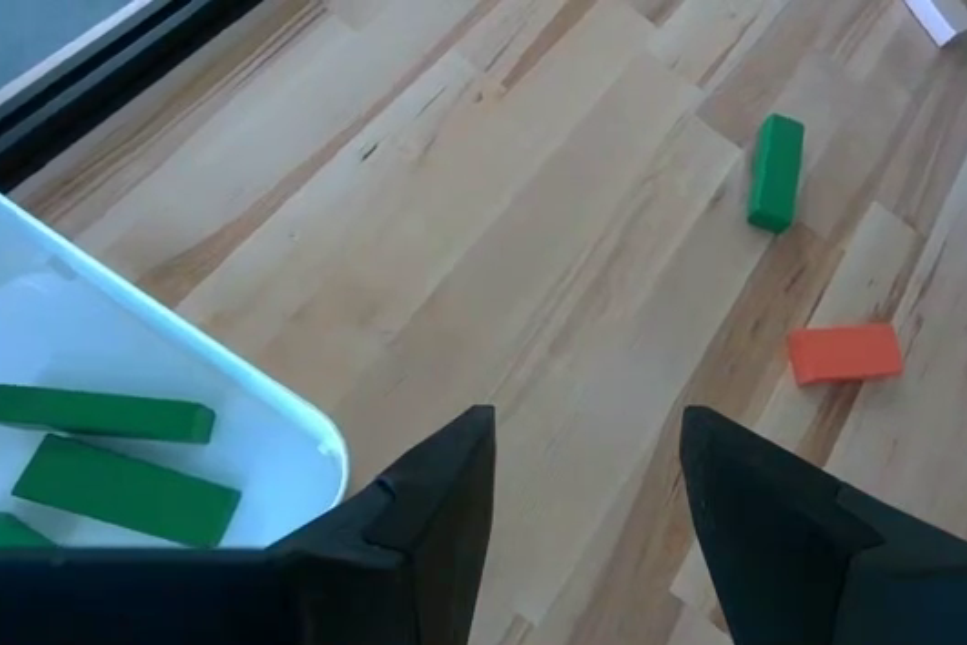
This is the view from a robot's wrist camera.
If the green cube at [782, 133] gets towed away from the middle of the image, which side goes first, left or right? right
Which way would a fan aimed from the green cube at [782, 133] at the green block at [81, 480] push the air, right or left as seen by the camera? left
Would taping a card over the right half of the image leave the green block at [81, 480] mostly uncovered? yes
